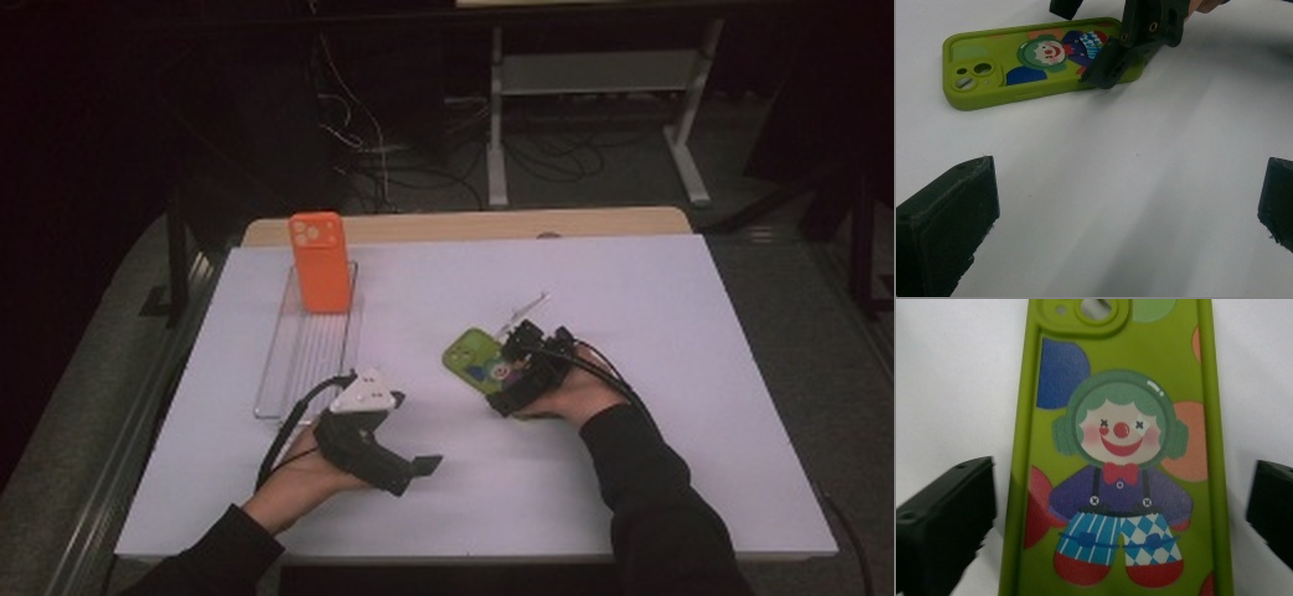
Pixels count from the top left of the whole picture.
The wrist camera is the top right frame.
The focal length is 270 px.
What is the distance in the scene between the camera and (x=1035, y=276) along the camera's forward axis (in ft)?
0.437

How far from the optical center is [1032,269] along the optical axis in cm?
13.5

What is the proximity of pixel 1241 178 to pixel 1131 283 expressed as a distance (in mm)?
98

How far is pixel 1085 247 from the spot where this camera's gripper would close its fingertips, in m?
0.058

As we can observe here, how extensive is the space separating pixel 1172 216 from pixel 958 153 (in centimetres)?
13.6

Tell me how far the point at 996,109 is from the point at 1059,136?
0.051 metres

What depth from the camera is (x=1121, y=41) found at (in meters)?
0.165

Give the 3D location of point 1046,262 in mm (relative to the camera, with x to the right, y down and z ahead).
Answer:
(-24, 58, 137)

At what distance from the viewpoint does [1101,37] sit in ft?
0.752

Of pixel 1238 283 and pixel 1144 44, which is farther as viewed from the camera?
pixel 1144 44

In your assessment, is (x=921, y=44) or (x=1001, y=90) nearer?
(x=1001, y=90)

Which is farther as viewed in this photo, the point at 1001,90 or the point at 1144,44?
the point at 1001,90

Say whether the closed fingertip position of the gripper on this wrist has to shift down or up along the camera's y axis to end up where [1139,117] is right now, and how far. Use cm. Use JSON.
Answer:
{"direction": "up", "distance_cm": 3.0}

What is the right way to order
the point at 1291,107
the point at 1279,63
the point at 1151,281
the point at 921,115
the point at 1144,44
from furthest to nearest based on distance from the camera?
the point at 1279,63 > the point at 1291,107 > the point at 921,115 > the point at 1144,44 > the point at 1151,281

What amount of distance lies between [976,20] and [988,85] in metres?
0.105

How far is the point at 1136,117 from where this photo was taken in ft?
0.640

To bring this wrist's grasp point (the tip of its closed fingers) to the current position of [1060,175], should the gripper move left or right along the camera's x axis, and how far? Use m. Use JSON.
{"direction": "left", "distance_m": 0.035}

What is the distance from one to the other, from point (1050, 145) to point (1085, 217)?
5.4 centimetres

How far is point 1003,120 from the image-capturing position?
18.7 cm

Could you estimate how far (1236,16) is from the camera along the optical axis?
0.284 metres

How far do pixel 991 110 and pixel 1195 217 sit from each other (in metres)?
0.152

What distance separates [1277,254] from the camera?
0.476ft

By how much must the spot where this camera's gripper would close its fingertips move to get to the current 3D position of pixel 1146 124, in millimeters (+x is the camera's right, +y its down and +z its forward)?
(23, -24, 79)

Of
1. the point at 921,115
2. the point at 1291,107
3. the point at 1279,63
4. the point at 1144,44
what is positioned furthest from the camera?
the point at 1279,63

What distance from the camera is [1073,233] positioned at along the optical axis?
0.146m

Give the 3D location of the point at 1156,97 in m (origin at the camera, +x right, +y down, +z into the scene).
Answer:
(0.049, -0.040, 0.208)

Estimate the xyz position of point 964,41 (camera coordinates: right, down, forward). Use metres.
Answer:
(-0.103, -0.086, 0.216)
